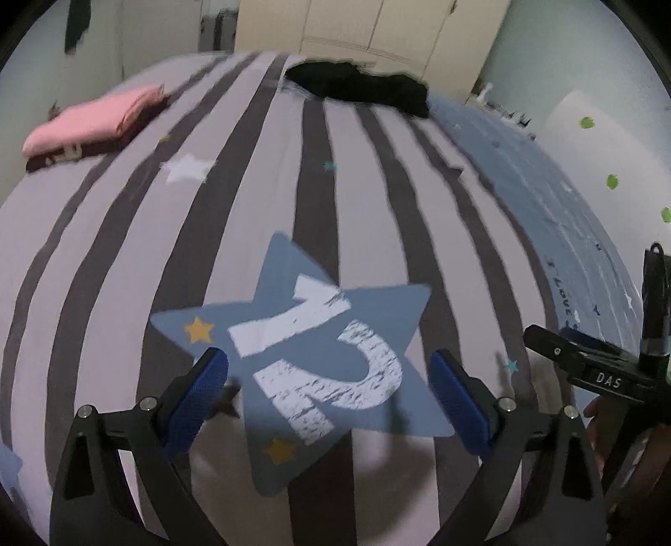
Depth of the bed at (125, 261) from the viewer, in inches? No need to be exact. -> 7 in
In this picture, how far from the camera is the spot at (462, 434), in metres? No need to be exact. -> 0.07 m
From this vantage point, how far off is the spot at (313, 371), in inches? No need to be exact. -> 6 in
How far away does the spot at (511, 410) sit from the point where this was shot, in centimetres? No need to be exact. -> 6 cm
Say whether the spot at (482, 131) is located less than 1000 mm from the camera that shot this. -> Yes
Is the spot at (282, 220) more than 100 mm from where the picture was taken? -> Yes
